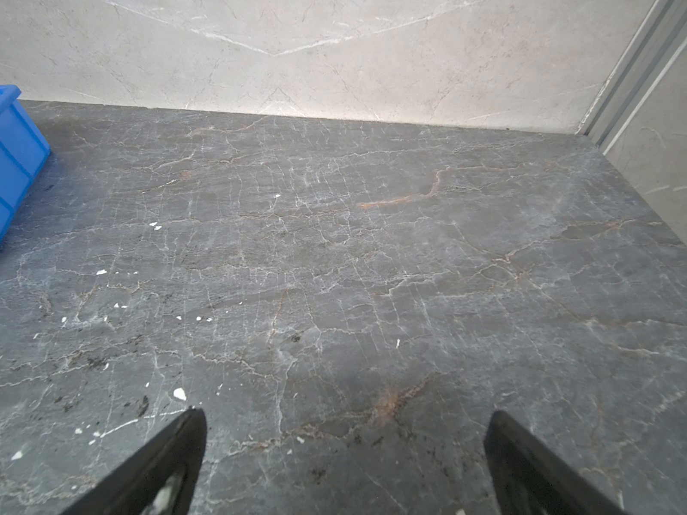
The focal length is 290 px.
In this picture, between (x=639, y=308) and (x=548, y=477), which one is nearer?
(x=548, y=477)

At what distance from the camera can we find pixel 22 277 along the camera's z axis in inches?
8.67

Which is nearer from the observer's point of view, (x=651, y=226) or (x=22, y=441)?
(x=22, y=441)

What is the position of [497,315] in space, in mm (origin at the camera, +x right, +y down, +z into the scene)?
(109, 38, 201)

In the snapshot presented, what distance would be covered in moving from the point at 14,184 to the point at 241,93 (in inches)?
9.94

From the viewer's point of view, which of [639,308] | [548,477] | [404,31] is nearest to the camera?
[548,477]

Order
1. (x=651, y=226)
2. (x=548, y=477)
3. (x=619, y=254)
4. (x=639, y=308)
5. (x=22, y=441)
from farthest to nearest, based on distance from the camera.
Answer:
(x=651, y=226)
(x=619, y=254)
(x=639, y=308)
(x=22, y=441)
(x=548, y=477)

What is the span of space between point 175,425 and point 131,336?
140mm

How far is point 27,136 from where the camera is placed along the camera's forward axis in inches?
11.84

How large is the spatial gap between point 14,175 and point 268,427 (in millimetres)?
326

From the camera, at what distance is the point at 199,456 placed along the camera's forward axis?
91mm

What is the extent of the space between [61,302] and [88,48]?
1.175ft

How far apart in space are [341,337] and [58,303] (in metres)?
0.20

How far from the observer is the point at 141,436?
0.514ft

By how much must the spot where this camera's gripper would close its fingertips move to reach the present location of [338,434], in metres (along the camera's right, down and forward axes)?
(-0.005, 0.040, 0.062)

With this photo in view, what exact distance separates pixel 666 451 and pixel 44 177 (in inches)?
20.61

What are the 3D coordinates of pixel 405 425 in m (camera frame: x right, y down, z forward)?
(0.034, 0.087, 0.159)

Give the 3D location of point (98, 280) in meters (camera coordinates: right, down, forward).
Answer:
(-0.180, 0.016, 0.219)

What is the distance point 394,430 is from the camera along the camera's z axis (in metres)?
0.16

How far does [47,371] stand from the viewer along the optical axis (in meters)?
0.18

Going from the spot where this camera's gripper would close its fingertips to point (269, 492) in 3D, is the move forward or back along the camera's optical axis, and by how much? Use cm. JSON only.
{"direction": "forward", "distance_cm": 4.7}

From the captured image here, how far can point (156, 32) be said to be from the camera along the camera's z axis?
363mm

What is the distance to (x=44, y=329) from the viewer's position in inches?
7.68

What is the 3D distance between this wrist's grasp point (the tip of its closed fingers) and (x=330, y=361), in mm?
88

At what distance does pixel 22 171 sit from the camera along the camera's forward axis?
0.929 feet

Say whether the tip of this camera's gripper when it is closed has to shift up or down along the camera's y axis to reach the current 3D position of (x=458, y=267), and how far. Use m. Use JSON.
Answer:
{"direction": "up", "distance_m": 0.042}
